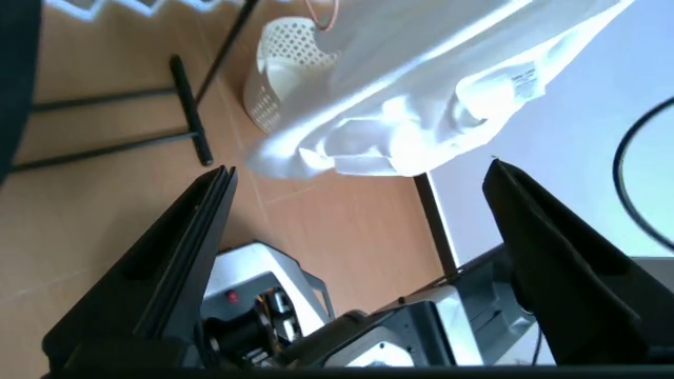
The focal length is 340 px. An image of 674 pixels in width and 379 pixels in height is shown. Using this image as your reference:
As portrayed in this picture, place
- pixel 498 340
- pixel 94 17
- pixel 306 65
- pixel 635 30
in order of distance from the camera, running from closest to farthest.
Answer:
pixel 498 340 < pixel 635 30 < pixel 94 17 < pixel 306 65

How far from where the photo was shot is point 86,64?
1.097 m

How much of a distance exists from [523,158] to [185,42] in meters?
1.325

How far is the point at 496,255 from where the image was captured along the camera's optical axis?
57.3 cm

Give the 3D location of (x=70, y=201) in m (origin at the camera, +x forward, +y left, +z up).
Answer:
(1.013, 0.783, -0.047)

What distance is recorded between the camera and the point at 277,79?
4.567 ft

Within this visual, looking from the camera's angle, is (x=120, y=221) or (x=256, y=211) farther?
(x=256, y=211)

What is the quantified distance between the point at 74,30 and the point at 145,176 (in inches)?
20.30

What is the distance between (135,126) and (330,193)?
764 mm

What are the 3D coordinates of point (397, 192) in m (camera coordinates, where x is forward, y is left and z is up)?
(1.678, -0.313, -0.028)

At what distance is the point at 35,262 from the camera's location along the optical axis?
0.948 metres

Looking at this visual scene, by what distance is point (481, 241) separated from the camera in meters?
1.522

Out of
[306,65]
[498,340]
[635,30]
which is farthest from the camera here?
[306,65]

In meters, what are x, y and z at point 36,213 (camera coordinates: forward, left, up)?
(0.970, 0.846, -0.079)

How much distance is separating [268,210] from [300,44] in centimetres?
64.1

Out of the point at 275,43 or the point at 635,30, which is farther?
the point at 275,43

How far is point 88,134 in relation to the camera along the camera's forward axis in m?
1.066

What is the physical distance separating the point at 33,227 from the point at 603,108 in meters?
1.697

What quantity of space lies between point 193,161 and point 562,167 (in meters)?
1.278

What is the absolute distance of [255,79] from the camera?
113.2cm

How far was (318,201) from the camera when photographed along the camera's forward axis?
144.2cm

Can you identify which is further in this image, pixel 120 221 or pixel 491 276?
pixel 120 221

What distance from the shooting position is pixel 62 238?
0.989 metres
